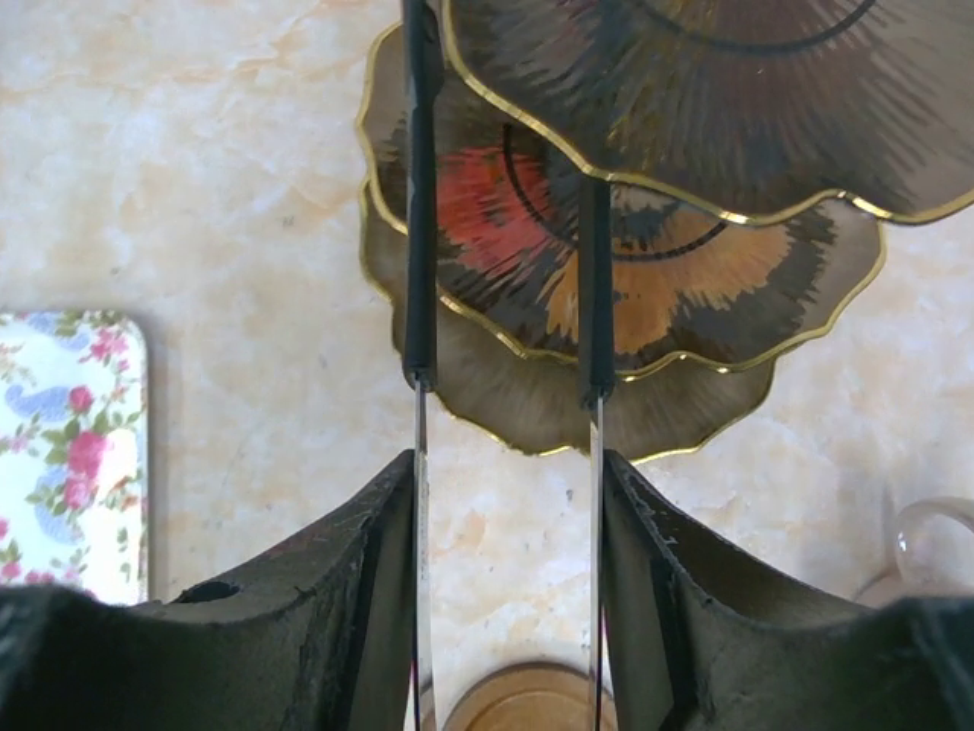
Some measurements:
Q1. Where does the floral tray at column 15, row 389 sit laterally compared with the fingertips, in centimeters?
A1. left 28 cm

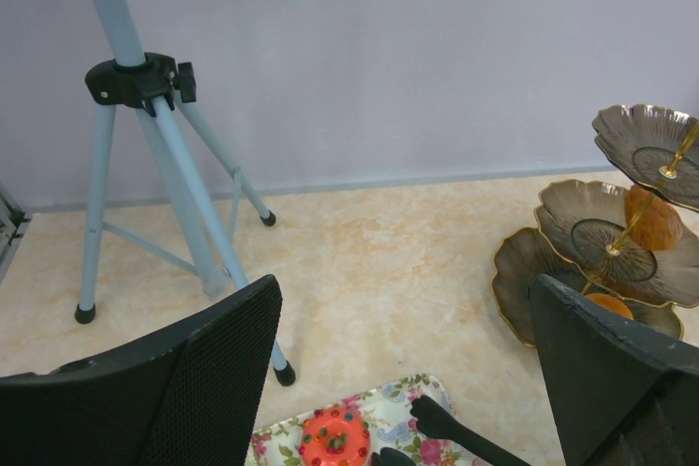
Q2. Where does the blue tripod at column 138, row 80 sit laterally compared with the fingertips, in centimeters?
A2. left 19 cm

